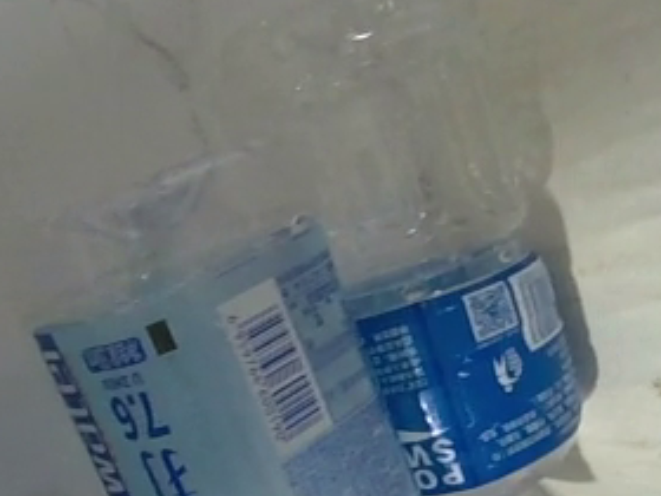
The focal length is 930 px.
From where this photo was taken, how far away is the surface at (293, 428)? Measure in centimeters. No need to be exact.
Its depth is about 18 cm.
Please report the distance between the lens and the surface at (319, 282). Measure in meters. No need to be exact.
0.19 m or so.
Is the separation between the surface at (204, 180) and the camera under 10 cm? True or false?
false
